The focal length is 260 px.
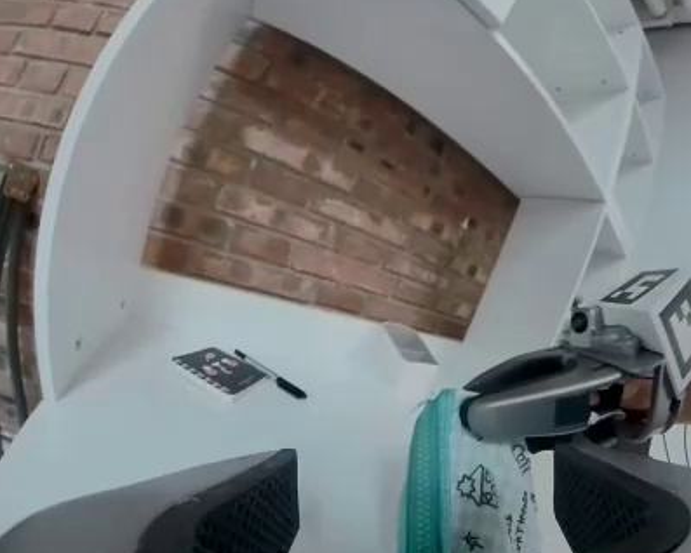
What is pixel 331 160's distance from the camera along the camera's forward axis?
52.2 cm

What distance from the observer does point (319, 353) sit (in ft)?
1.576

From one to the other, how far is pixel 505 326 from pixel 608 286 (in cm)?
36.7

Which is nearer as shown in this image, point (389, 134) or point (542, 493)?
point (542, 493)

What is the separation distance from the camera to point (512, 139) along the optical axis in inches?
15.75

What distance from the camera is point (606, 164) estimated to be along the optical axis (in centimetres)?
36.9

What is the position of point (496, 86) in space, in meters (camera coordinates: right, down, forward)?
(0.194, -0.288, 0.306)

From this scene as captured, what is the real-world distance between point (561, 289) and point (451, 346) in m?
0.299

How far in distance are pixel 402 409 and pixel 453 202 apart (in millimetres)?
510

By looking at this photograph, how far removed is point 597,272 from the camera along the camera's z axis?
20.78 inches

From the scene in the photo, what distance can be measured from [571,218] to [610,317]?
17.63 inches

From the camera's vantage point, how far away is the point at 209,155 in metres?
0.456

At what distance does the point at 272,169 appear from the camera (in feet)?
1.623

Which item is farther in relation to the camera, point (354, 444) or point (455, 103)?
point (455, 103)

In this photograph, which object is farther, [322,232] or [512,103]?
[322,232]

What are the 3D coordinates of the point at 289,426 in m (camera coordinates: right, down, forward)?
(-0.070, 0.163, 0.272)

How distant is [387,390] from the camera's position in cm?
41.7

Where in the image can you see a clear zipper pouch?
(488,538)
